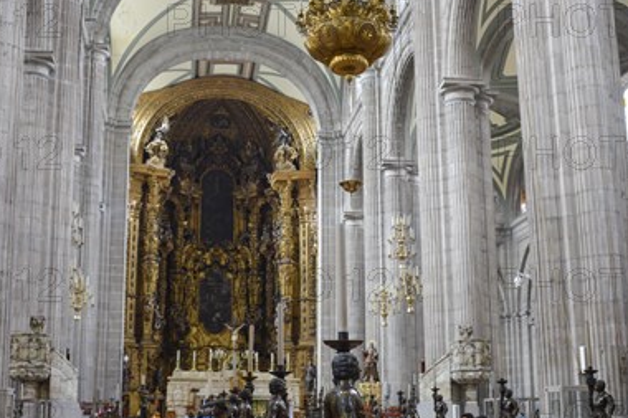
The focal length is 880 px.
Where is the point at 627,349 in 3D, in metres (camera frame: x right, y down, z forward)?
(3.95, 1.77, 11.04)

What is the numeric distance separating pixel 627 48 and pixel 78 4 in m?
12.6

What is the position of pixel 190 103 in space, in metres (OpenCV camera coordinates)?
(-4.76, -4.09, 34.01)

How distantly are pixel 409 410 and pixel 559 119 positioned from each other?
5762 millimetres

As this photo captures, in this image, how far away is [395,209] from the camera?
74.2 ft

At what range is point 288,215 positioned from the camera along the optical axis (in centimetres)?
3396

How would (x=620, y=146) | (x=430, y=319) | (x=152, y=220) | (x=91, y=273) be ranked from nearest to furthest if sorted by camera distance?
(x=620, y=146) → (x=430, y=319) → (x=91, y=273) → (x=152, y=220)

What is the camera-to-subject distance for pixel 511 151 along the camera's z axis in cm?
2897

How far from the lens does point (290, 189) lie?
111 ft

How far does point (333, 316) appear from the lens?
2905 cm

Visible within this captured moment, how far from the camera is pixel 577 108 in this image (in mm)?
11816

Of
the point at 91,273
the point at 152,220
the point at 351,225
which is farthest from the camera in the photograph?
the point at 152,220

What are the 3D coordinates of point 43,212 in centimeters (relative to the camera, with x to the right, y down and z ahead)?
(-477, 6, 1559)

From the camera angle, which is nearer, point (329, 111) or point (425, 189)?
point (425, 189)

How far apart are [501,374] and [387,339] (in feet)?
18.9

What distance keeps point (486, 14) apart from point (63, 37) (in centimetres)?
944

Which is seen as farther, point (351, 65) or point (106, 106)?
point (106, 106)

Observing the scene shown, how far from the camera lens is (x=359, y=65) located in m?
13.0

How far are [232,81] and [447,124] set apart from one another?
16.8 m

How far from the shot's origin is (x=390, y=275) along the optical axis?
22633mm

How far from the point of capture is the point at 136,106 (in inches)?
1279

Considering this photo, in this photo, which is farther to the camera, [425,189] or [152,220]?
[152,220]

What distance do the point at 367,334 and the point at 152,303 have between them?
11.4 meters
